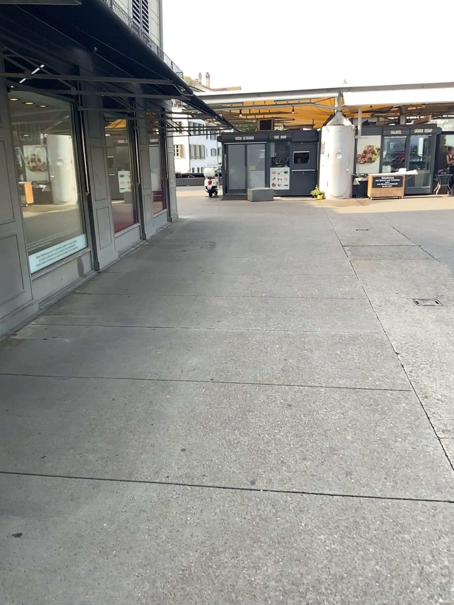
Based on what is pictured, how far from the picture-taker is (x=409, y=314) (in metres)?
4.82

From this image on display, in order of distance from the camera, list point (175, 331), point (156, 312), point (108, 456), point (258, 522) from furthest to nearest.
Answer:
point (156, 312) > point (175, 331) > point (108, 456) > point (258, 522)

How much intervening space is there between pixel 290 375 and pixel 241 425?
0.76 meters

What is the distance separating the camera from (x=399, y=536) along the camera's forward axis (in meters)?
2.00

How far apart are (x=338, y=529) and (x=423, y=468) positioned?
643 mm

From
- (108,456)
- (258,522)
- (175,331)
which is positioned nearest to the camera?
(258,522)

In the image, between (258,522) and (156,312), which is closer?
(258,522)

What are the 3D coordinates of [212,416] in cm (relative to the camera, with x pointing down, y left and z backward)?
(71, 8, -297)

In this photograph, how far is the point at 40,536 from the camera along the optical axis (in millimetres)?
2027

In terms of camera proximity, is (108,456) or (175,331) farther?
(175,331)

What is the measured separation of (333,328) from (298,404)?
1.48 meters

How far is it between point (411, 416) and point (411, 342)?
129cm

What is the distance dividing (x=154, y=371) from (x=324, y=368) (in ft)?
4.01

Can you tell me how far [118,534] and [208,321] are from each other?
2750 mm

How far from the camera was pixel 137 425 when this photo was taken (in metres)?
2.87

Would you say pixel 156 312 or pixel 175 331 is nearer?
pixel 175 331

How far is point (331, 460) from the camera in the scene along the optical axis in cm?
252

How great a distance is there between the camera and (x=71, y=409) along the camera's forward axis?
3.08m

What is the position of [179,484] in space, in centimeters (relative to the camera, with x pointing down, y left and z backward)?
(88, 22, -235)

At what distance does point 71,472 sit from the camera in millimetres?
2441

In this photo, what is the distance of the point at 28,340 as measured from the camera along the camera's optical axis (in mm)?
4320

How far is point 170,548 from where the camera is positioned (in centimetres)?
196

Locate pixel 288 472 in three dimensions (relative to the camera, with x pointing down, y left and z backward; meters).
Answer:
(0.85, -0.30, -2.43)
